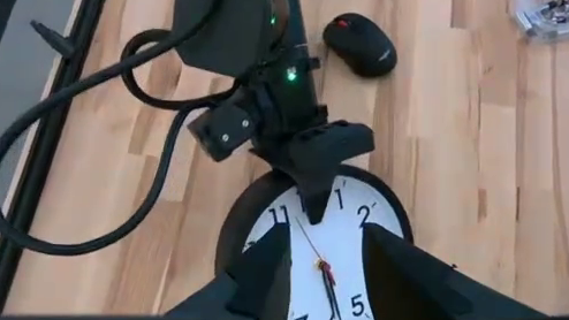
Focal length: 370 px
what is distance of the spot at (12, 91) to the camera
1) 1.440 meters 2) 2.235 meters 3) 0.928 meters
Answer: 1
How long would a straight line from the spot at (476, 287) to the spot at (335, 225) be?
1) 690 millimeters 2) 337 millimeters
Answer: 2
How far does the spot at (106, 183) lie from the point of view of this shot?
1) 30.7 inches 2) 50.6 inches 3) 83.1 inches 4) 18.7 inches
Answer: 4
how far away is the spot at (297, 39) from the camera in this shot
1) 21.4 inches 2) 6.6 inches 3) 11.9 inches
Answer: 3
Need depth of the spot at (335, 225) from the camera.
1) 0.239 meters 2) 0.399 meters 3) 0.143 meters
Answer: 2
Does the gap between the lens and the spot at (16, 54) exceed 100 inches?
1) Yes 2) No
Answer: 2
